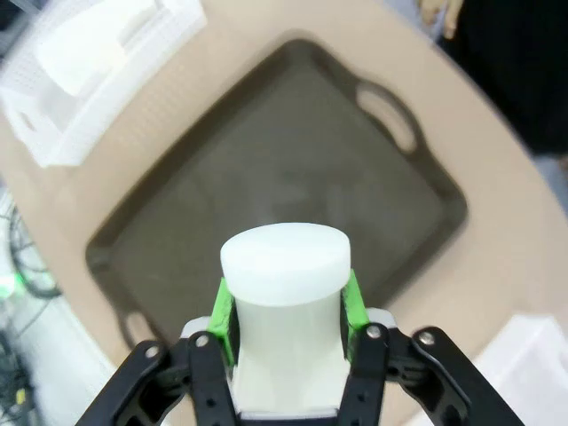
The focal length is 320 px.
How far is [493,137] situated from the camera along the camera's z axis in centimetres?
33.2

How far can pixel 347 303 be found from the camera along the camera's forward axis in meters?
0.120

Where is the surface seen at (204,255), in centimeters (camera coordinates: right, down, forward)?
(-9.2, 4.0, 36.0)

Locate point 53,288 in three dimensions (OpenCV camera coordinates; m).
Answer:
(-0.474, 0.141, 0.531)

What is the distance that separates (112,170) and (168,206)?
3.90 inches

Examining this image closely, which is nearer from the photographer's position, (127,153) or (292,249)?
(292,249)

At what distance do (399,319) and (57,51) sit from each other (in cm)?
60.1

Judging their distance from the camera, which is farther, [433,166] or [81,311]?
[81,311]

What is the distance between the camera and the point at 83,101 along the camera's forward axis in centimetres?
37.9

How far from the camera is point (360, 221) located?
344 millimetres

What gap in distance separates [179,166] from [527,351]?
0.516 meters

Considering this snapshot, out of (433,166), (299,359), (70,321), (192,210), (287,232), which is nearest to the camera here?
(299,359)

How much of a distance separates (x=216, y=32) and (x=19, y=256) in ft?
2.013

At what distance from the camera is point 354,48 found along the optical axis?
13.70 inches

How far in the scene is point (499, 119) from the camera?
332 millimetres

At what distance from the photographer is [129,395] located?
8.1 cm

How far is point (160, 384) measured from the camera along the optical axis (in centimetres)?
9.4

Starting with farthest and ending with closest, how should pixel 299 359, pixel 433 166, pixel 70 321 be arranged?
pixel 70 321, pixel 433 166, pixel 299 359

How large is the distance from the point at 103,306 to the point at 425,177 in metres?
0.434

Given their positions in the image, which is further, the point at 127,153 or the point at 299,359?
the point at 127,153

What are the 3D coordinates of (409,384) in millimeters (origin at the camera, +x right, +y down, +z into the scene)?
(43, 57, 96)

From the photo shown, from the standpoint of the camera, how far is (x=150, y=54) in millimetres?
329

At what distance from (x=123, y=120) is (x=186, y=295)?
0.787 feet
